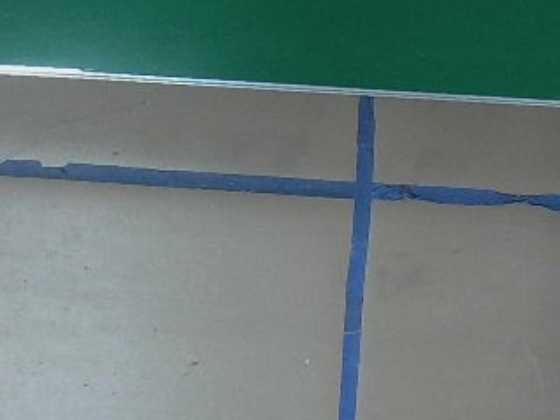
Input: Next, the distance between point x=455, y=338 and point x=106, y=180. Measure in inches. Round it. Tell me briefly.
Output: Straight-line distance, point x=455, y=338 to point x=106, y=180: 9 inches.
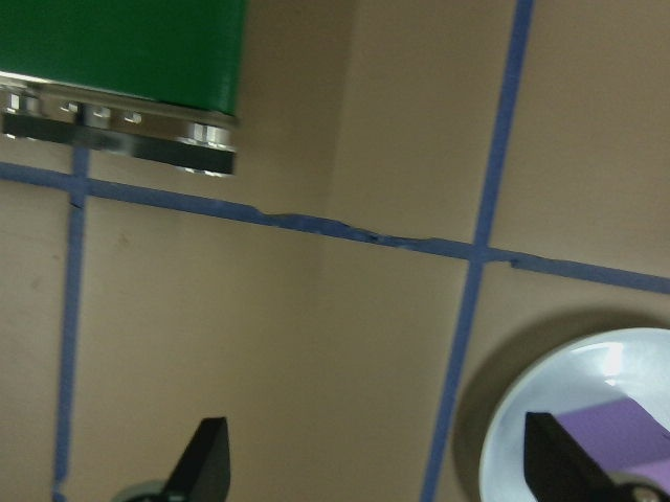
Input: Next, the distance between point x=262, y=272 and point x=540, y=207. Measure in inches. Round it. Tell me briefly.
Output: Straight-line distance, point x=262, y=272 to point x=540, y=207: 7 inches.
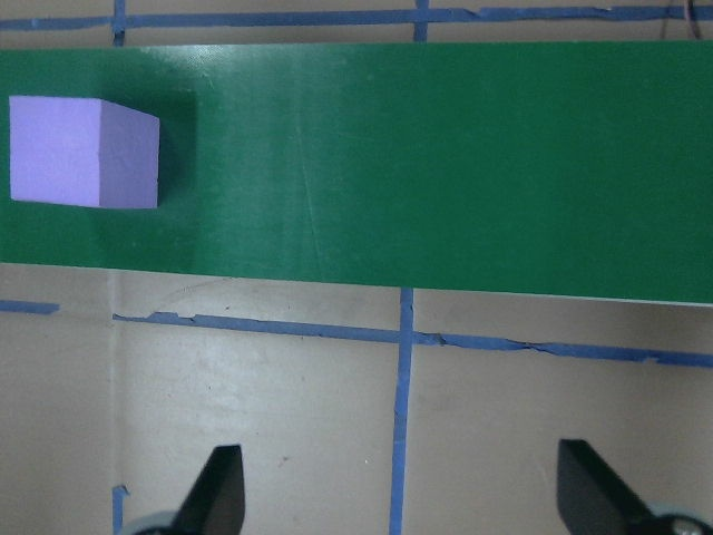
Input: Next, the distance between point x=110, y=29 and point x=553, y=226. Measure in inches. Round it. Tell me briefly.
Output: Straight-line distance, point x=110, y=29 to point x=553, y=226: 15 inches.
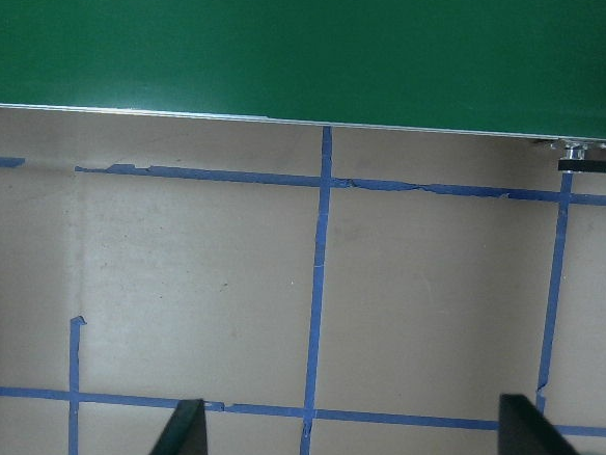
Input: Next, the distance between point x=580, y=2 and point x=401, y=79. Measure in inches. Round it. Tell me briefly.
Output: Straight-line distance, point x=580, y=2 to point x=401, y=79: 6 inches.
